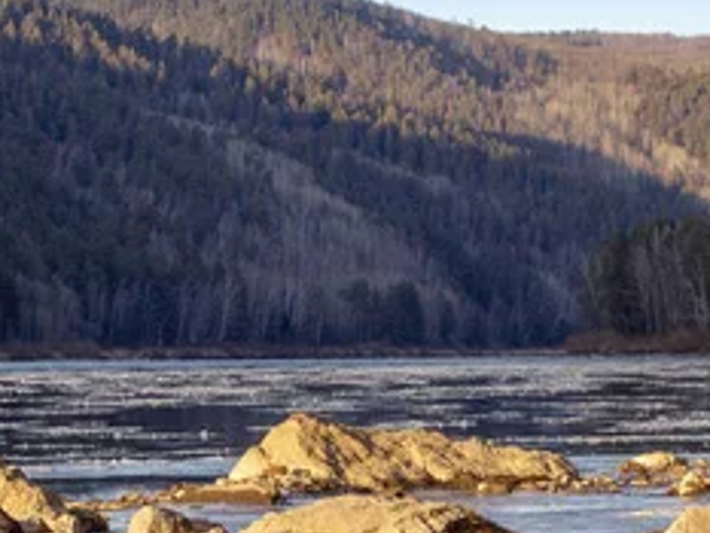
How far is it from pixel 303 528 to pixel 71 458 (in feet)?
54.3

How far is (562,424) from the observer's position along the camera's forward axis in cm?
4744

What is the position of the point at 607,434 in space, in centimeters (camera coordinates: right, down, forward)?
(427, 283, 4348)

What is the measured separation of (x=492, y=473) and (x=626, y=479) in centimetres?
165

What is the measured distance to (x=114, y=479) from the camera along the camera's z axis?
3359cm

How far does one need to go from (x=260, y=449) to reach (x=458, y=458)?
2612 millimetres

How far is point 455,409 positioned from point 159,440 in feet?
41.7

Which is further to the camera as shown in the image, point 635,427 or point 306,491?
point 635,427

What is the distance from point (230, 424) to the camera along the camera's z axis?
50.5 meters

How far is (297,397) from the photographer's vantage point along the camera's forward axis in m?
66.7

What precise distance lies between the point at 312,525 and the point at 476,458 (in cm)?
966

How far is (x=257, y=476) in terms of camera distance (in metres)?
31.6

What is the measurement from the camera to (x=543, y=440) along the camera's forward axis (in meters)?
41.5

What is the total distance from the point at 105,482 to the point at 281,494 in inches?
142

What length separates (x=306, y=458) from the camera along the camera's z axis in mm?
31943

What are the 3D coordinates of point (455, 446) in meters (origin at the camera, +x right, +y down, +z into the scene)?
(1.26, 2.25, 32.28)

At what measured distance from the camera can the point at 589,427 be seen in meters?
46.0

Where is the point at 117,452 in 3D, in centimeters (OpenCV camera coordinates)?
(-370, 290, 4041)
